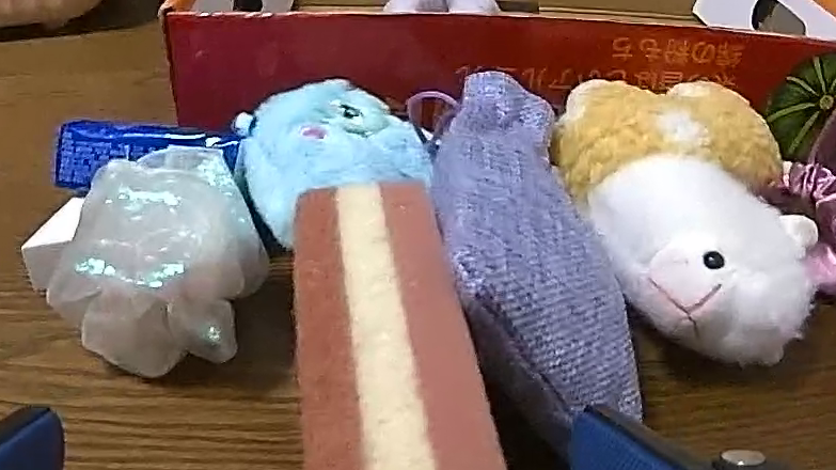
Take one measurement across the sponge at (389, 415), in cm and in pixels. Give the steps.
Physical span ≈ 2.8 cm
Opposite edges: (301, 421), (488, 409)
Span in the image = √((488 − 301)² + (421 − 409)²) = 187 px
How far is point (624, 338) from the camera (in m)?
0.184
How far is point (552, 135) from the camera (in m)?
0.276
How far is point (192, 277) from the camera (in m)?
0.213
